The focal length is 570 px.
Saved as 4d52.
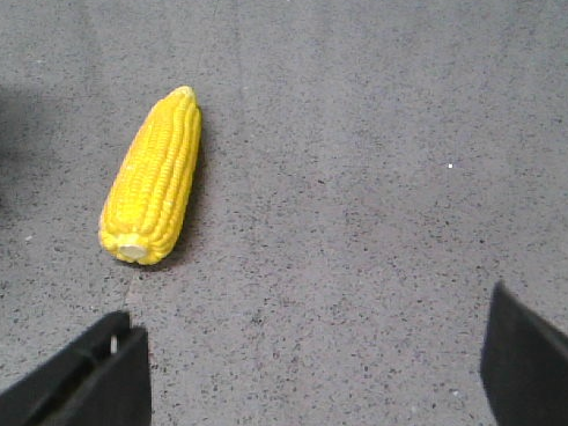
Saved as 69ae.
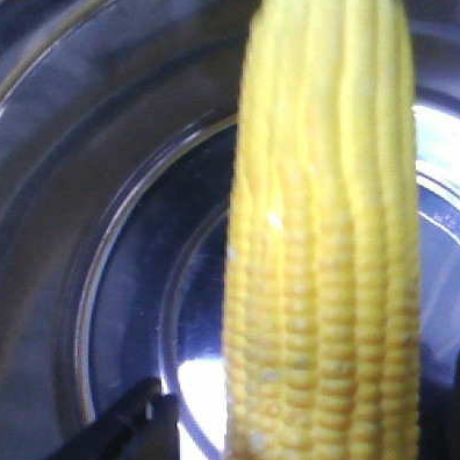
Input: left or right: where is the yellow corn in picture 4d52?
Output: left
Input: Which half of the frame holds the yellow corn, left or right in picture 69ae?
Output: right
